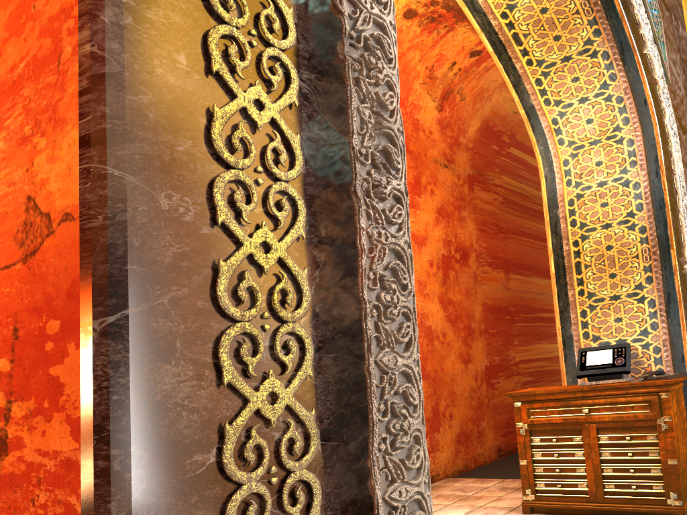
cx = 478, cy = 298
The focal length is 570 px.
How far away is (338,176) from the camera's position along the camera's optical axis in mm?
1557

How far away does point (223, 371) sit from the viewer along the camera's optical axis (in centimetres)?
118

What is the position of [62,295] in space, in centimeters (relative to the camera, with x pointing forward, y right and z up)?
(108, -79, 1)

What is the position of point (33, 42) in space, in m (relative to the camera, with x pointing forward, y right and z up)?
(1.21, -0.96, 0.54)

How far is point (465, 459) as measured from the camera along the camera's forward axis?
23.9 feet

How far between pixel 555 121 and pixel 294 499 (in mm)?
4569

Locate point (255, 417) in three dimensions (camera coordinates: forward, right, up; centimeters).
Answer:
(124, -49, -26)

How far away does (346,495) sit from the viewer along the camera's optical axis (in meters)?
1.42

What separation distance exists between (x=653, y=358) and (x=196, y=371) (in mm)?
4194

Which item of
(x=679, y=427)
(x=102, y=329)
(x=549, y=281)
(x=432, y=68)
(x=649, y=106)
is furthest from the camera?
(x=549, y=281)

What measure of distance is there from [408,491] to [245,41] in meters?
1.17

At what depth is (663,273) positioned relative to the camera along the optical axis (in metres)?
4.79

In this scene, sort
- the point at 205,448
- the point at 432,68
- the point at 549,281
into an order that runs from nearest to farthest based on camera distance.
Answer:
1. the point at 205,448
2. the point at 432,68
3. the point at 549,281

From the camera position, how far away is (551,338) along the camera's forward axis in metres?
9.92

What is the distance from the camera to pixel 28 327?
115cm

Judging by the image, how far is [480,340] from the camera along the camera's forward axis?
7.99 metres

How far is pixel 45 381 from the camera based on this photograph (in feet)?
3.59

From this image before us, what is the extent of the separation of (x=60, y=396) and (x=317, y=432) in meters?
0.51

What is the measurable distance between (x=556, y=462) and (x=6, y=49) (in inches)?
172

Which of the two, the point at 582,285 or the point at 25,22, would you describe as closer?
the point at 25,22

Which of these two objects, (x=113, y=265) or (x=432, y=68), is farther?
(x=432, y=68)

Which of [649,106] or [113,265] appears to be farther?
[649,106]

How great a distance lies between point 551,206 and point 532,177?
15.8ft
